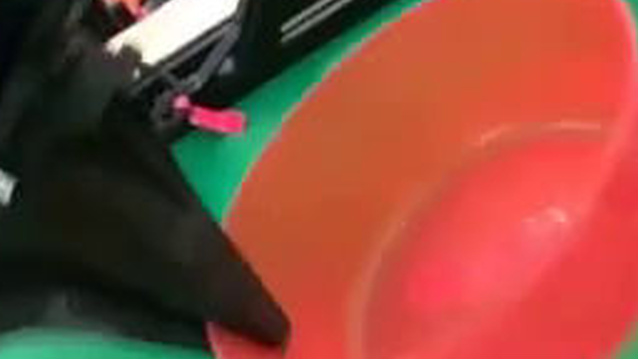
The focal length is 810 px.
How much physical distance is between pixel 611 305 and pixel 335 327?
0.084 metres

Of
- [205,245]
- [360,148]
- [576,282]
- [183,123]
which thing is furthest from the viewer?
[183,123]

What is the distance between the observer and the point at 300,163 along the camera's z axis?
0.244 metres

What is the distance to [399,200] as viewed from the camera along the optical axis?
244 mm

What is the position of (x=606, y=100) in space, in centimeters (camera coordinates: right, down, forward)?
(7.1, -1.9, 19.9)

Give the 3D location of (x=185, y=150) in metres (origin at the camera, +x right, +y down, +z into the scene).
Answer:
(-0.089, -0.018, 0.561)

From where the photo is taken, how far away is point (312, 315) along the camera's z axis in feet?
0.739

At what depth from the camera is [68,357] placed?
1.579 ft

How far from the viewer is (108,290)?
18.8 centimetres

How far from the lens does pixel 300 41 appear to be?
1.862 feet

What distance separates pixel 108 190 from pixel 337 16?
40.0 cm

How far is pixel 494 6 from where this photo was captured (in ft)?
0.717

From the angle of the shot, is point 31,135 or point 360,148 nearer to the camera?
point 31,135

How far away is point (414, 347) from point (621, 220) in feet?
0.238

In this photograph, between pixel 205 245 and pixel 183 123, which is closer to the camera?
pixel 205 245

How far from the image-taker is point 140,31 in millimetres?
686

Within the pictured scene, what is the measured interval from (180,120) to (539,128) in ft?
1.250

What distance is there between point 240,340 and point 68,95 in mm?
71

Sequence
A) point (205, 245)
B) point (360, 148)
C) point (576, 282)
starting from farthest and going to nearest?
point (360, 148) → point (205, 245) → point (576, 282)

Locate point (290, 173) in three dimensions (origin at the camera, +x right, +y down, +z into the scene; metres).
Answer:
(-0.008, -0.001, 0.243)

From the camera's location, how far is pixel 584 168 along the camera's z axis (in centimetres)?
20.5

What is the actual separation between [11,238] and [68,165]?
2.0cm
